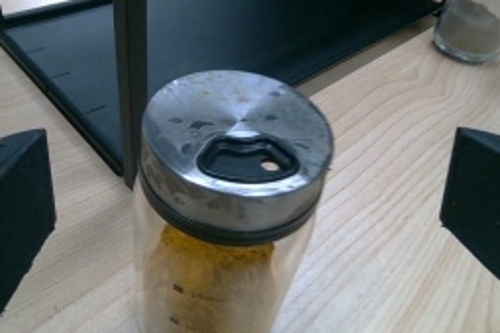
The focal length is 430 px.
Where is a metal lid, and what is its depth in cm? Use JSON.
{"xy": [236, 134], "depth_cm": 11.9}
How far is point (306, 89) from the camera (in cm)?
32.5
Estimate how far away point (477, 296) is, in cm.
20.2
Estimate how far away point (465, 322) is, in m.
0.191
